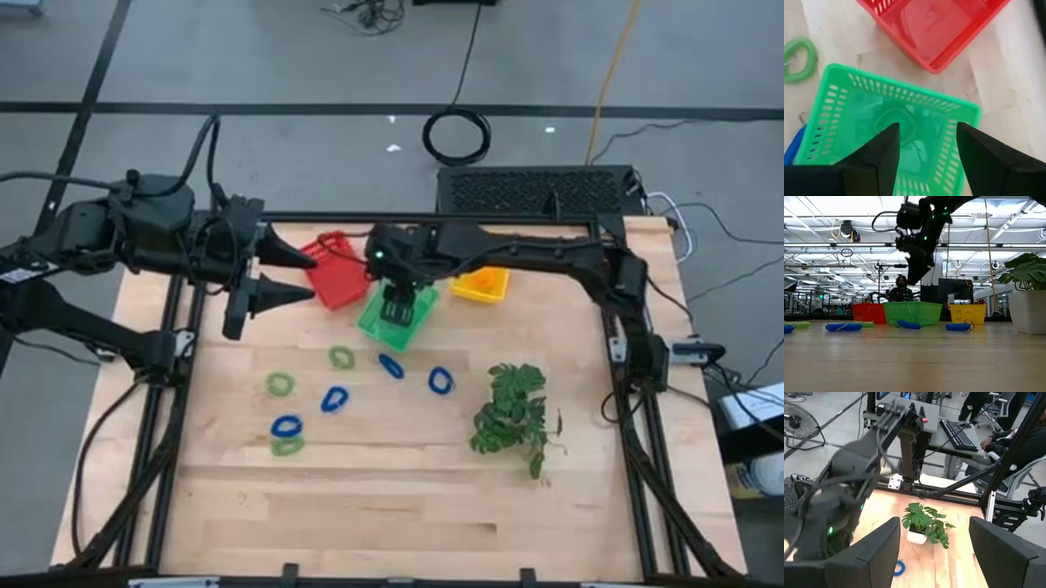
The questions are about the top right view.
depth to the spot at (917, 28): 0.23 meters
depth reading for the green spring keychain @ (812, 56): 0.21 meters
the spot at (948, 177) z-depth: 0.19 meters
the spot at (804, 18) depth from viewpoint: 0.21 meters
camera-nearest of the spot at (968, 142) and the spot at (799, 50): the spot at (968, 142)
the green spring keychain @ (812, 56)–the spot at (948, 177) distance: 0.21 meters
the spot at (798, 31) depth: 0.21 meters
